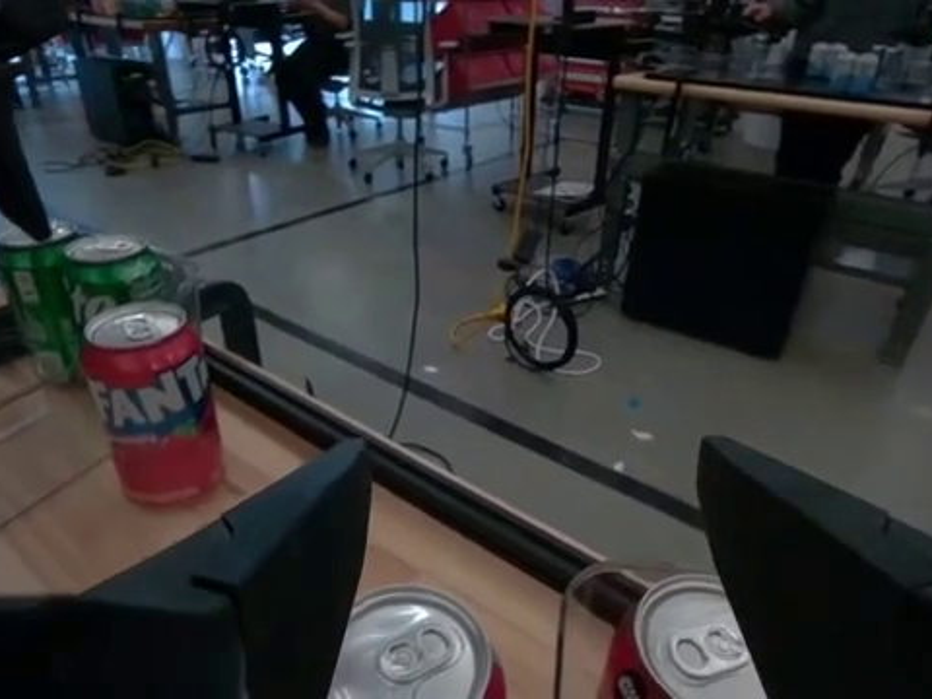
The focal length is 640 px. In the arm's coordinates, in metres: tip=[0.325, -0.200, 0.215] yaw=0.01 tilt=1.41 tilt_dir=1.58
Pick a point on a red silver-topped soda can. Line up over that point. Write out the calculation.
Red silver-topped soda can: pixel (414, 653)
Going straight down, the gripper lands: below the picture
Error right in the picture ≈ -0.026 m
Error up in the picture ≈ 0.038 m
Picture right, in the arm's axes = (cos(yaw), sin(yaw)) = (cos(0.01), sin(0.01)) = (1.000, 0.010)
Picture up, in the arm's axes = (-sin(yaw), cos(yaw)) = (-0.010, 1.000)
Move = error right × picture right + error up × picture up = -0.026 × (1.000, 0.010) + 0.038 × (-0.010, 1.000) = (-0.026, 0.038) m
Goal = tip + move = (0.325, -0.200) + (-0.026, 0.038) = (0.299, -0.162) m
Length of the move = √((-0.026)² + 0.038²) = 0.046 m
Lined up already (within 0.02 m)? 0.046 ≥ 0.02, so no
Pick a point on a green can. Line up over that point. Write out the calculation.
Green can: pixel (117, 274)
Going straight down, the gripper lands: below the picture
Error right in the picture ≈ -0.256 m
Error up in the picture ≈ 0.332 m
Picture right, in the arm's axes = (cos(yaw), sin(yaw)) = (cos(0.01), sin(0.01)) = (1.000, 0.010)
Picture up, in the arm's axes = (-sin(yaw), cos(yaw)) = (-0.010, 1.000)
Move = error right × picture right + error up × picture up = -0.256 × (1.000, 0.010) + 0.332 × (-0.010, 1.000) = (-0.259, 0.329) m
Goal = tip + move = (0.325, -0.200) + (-0.259, 0.329) = (0.066, 0.129) m
Length of the move = √((-0.259)² + 0.329²) = 0.419 m
Lined up already (within 0.02 m)? 0.419 ≥ 0.02, so no
